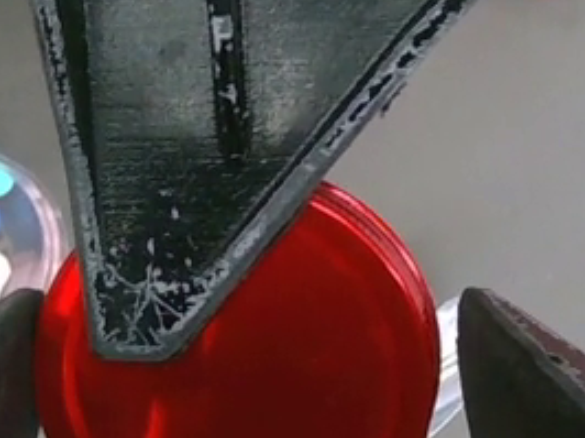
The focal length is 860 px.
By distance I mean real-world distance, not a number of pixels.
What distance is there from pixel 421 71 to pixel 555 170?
0.453 ft

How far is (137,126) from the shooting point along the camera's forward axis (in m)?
0.117

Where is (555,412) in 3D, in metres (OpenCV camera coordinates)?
(0.031, 0.022, 0.102)

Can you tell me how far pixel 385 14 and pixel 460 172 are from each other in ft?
1.396

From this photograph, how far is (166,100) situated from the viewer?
11.6 centimetres

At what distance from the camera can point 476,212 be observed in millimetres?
535

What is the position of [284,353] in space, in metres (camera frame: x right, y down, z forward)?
(-0.001, 0.020, 0.129)

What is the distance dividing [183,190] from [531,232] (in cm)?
48.0

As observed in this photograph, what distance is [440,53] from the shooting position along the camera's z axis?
508 millimetres

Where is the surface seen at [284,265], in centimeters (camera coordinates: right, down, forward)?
(-0.1, 0.7, 12.8)

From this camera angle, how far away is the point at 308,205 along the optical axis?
12.8cm

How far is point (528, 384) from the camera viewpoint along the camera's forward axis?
0.111 metres

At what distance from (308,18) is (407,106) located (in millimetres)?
392

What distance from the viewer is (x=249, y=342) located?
0.130m

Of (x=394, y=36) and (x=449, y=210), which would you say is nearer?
(x=394, y=36)

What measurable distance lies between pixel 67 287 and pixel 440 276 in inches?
16.07

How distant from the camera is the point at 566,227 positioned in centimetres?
58.9

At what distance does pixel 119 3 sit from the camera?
113 mm

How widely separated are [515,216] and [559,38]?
0.124m
